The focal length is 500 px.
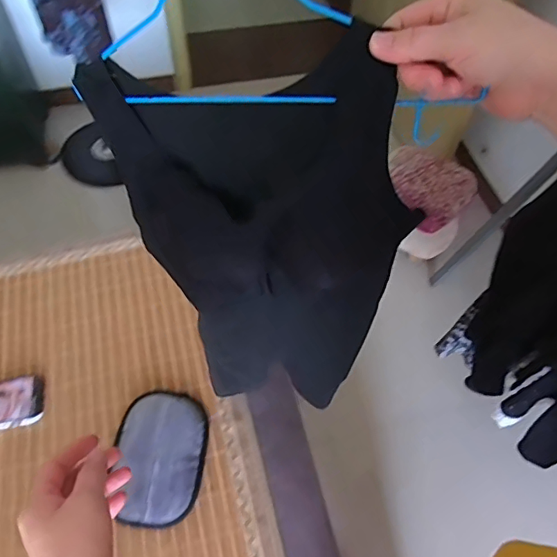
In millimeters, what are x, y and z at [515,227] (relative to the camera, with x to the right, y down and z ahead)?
(347, -75, 734)

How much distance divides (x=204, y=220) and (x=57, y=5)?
94.8 cm

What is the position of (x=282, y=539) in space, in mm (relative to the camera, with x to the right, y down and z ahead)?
(6, 383, 736)

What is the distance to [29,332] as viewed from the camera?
0.897 meters

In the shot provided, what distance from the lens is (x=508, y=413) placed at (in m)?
0.928

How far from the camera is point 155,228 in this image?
1.882 ft

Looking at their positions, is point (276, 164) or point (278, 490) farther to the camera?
point (278, 490)

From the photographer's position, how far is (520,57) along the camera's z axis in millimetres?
303

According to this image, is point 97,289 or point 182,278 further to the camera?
point 97,289

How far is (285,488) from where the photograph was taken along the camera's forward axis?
773mm

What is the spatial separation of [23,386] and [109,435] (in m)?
0.169

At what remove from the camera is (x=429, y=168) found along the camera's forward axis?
4.865 feet

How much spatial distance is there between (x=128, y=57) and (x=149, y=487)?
1466 millimetres

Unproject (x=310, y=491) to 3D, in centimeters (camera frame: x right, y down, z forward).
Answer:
(5.2, 34.4, 81.0)

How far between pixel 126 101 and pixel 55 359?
22.26 inches

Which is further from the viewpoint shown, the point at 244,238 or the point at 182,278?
the point at 182,278

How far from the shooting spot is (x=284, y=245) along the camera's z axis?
1.726 feet

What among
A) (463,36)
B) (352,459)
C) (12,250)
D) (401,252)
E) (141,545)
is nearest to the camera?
(463,36)

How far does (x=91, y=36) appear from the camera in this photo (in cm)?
121.4

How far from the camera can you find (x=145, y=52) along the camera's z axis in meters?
1.717

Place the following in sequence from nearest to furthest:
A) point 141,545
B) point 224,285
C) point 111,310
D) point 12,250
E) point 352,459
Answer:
point 224,285 < point 141,545 < point 111,310 < point 352,459 < point 12,250

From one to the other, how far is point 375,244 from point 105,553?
346 millimetres

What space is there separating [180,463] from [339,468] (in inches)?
25.31
